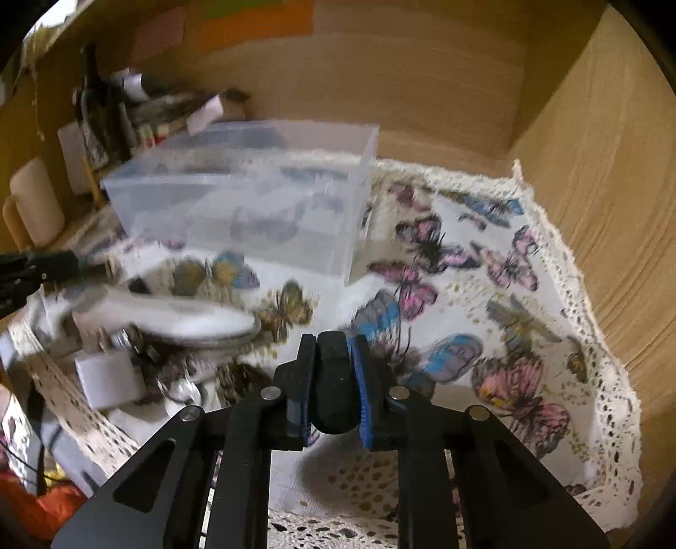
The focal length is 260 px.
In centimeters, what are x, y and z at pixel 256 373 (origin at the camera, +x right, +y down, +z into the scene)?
(-4.2, 5.2, 13.3)

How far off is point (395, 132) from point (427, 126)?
5.1cm

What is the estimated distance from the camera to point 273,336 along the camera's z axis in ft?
0.510

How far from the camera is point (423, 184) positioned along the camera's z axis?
0.302 metres

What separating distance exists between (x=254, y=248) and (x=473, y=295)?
16.9 centimetres

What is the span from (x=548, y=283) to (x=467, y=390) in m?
0.168

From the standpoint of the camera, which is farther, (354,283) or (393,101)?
(393,101)

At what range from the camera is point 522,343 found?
5.12 inches

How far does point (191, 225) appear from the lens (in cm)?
18.9

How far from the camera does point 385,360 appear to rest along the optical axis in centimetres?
14.5

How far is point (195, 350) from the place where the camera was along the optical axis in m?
0.144

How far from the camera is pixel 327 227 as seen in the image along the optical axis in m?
0.159

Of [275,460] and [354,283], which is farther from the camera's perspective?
[354,283]

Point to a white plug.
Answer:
(110,376)

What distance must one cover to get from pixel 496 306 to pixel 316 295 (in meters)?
0.126

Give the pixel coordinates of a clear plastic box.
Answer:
(254, 199)

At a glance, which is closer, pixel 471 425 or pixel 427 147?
pixel 471 425

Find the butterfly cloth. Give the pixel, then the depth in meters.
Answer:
[486,296], 0.165 meters

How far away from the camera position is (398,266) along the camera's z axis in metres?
0.198

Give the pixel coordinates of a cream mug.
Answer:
[34, 203]

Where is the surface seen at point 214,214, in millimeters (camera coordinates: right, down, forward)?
(-86, -48, 174)
